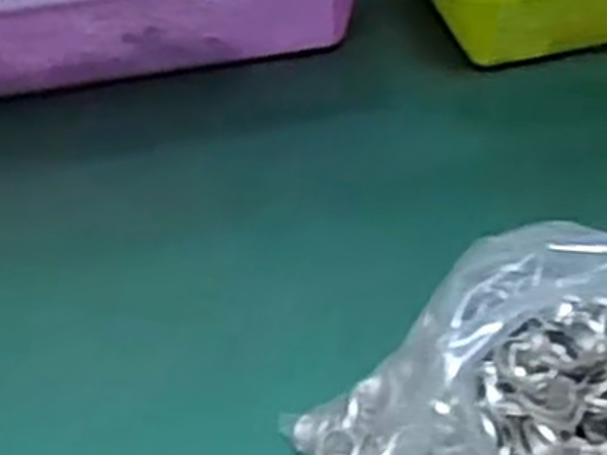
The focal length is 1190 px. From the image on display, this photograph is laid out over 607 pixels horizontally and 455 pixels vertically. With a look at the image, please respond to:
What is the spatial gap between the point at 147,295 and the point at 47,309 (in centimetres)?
5.0

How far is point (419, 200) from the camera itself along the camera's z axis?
2.128 feet

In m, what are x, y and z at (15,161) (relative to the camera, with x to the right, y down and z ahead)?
(-0.165, -0.038, 0.716)

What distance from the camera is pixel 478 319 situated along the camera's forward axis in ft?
1.100

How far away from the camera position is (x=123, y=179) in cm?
69.6

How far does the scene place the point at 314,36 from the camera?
0.766 m

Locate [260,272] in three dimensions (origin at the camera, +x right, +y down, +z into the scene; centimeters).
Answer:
(-2.2, 2.3, 62.5)

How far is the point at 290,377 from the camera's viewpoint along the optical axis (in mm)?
573

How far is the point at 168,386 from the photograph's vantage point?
581 millimetres

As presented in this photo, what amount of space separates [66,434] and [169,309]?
0.082 m

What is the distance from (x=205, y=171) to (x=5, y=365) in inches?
6.46

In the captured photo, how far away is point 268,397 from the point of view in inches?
22.34

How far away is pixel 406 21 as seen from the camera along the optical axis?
792 mm

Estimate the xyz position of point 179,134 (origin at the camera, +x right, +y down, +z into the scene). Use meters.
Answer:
(-0.073, -0.056, 0.726)

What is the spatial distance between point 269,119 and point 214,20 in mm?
76

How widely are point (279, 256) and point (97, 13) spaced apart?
205 millimetres

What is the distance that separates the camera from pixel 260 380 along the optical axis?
0.575m
